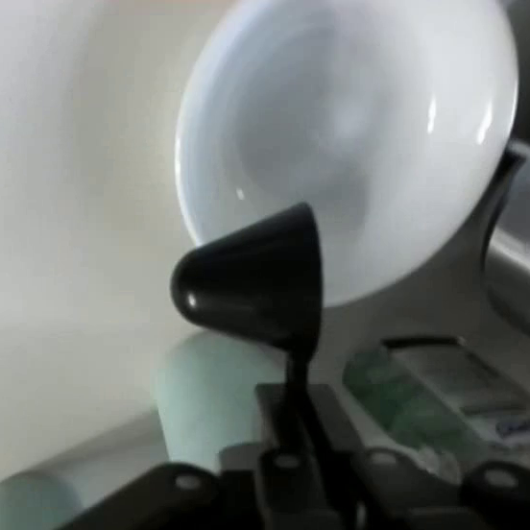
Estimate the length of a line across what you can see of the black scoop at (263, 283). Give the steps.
Actual span ~ 3.4 cm
Endpoints: (231, 335), (311, 209)
Span in the image = sqrt((311 - 231)**2 + (335 - 209)**2) = 149 px
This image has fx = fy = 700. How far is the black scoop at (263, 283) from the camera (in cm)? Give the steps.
Distance = focal length * actual span / span in the image = 700 * 3.4 / 149 = 16.0 cm
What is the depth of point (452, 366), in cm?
35.3
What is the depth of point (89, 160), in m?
0.271
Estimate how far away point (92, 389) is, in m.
0.331
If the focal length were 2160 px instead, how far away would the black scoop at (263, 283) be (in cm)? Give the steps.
Distance = focal length * actual span / span in the image = 2160 * 3.4 / 149 = 49.3 cm
